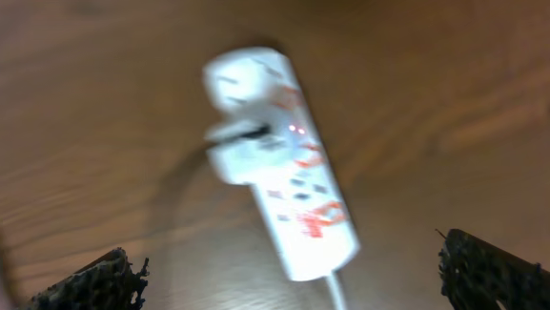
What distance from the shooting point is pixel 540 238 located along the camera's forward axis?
0.27 m

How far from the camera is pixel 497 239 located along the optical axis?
10.89 inches

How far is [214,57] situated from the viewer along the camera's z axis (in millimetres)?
293

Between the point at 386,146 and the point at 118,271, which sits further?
the point at 386,146

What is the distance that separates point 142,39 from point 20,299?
291 millimetres

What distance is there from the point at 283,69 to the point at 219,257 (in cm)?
18.5

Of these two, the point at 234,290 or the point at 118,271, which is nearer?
the point at 118,271

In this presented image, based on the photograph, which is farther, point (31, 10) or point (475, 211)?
point (31, 10)

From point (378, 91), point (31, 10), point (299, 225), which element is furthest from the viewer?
point (31, 10)

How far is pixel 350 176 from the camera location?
11.25 inches

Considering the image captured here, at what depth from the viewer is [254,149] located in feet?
0.75

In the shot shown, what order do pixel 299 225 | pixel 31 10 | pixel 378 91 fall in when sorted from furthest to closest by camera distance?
pixel 31 10, pixel 378 91, pixel 299 225

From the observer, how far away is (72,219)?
1.009ft

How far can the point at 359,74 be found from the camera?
28.3 centimetres

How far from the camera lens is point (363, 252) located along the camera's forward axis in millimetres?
286

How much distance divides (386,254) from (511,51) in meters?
0.21

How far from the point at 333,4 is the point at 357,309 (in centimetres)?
28.4

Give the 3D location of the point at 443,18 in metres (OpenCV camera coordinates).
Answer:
(0.152, -0.123, 0.276)

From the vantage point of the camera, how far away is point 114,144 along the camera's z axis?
30.3 centimetres

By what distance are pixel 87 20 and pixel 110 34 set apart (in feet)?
0.09

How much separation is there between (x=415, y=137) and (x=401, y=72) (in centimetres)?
6.1

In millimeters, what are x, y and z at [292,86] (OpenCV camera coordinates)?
(15, -59, 267)

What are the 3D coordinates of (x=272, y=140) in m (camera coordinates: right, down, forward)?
(-0.002, -0.011, 0.231)
